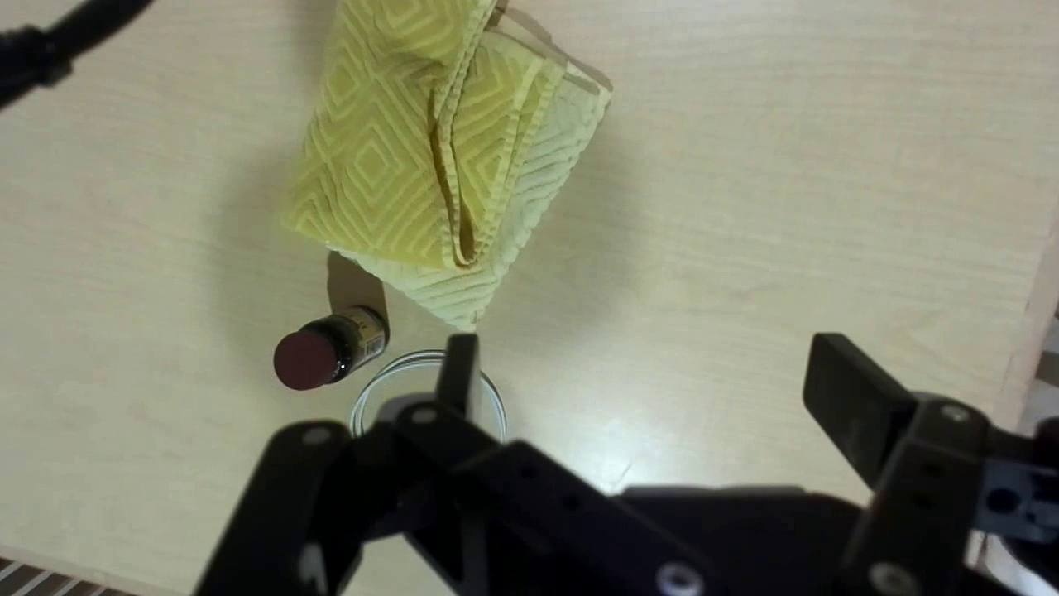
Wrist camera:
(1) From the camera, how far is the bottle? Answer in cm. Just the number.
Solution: 41.9
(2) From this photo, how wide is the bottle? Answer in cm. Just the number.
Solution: 4.5
